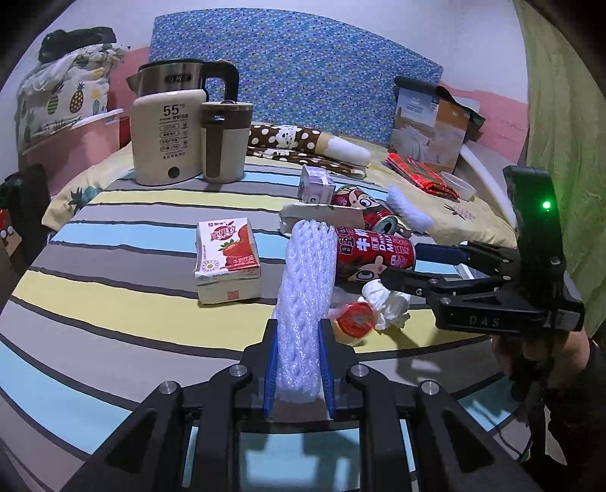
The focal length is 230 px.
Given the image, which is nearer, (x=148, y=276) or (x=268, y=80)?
(x=148, y=276)

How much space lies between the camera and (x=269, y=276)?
8.47 inches

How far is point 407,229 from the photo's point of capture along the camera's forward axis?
34.1 cm

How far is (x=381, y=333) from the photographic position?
0.613 ft

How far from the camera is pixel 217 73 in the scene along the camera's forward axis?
0.290 m

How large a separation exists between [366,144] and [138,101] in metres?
1.386

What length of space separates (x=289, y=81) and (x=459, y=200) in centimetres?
115.2

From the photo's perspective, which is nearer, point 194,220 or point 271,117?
point 194,220

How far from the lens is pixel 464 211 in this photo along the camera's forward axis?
2.621ft

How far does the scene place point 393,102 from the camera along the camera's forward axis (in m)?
1.197

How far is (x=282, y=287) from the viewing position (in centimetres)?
12.3

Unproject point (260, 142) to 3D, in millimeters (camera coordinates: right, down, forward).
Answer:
(-138, -419, 708)

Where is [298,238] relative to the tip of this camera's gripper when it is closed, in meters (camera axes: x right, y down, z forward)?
(-0.001, -0.051, 0.013)

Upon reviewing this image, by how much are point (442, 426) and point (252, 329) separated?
144mm

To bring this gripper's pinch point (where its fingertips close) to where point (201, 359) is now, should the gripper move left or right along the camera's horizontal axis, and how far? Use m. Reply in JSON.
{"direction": "left", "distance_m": 0.068}

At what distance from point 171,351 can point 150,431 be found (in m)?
0.102

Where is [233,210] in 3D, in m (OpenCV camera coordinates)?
(-0.090, -0.073, 0.295)

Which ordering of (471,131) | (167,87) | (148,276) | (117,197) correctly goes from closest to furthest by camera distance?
(148,276) < (167,87) < (117,197) < (471,131)

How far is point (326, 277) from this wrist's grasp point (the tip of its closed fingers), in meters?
0.031

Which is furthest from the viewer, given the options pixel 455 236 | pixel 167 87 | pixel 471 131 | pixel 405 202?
pixel 471 131

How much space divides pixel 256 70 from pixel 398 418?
153.1cm

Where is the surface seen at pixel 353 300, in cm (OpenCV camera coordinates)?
(4.9, 3.3, 21.1)

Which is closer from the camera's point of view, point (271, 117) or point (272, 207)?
point (272, 207)

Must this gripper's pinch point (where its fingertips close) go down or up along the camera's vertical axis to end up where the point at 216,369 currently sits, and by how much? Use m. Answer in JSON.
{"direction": "down", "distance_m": 0.035}

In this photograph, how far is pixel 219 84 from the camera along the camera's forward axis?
1003 mm

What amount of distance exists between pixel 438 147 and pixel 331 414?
1.439 m

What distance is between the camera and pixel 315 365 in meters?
0.100
